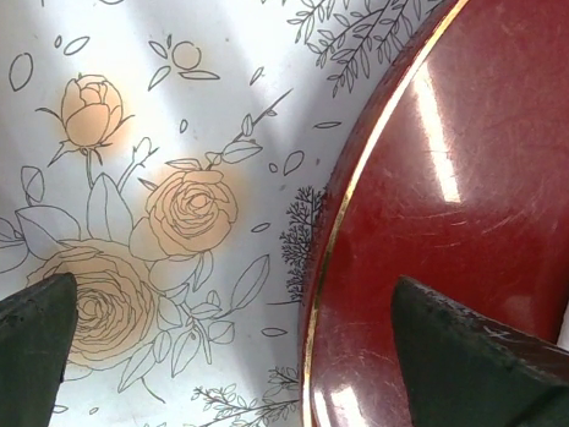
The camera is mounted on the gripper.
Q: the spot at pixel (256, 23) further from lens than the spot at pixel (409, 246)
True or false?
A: False.
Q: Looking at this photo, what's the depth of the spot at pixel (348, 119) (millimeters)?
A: About 163 mm.
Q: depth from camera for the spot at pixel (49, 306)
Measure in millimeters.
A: 122 mm from the camera.
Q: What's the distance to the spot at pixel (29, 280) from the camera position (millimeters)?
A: 143 mm.
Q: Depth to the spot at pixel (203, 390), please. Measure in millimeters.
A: 173 mm or so.
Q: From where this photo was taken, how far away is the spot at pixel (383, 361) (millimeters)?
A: Estimated at 190 mm.
